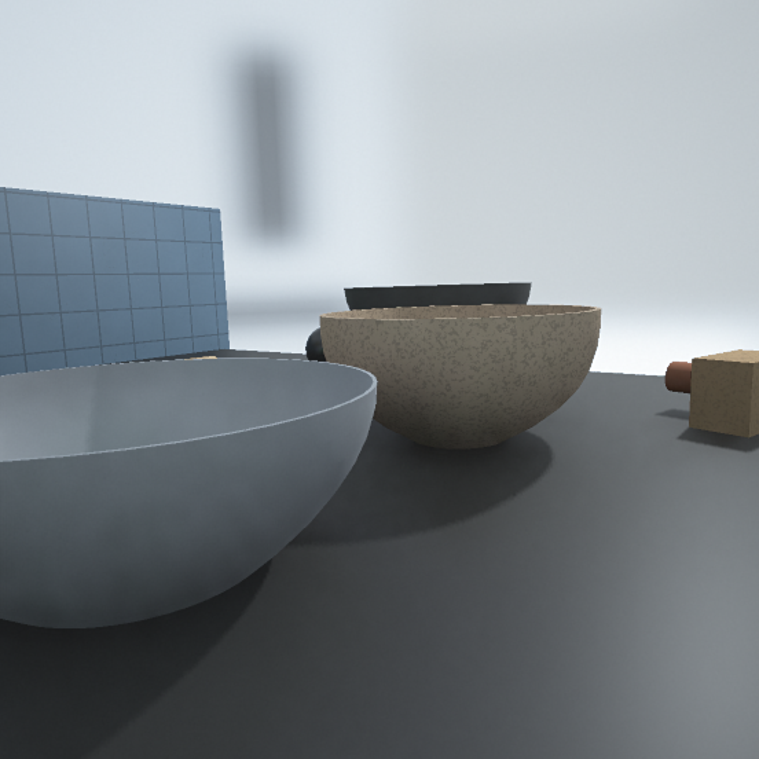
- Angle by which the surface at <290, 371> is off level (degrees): 83°
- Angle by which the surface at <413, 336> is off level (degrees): 89°
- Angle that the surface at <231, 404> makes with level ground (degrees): 65°
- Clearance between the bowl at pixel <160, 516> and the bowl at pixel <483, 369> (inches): 1.6 inches
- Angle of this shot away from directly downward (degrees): 81°
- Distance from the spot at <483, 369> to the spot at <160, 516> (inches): 7.7 inches
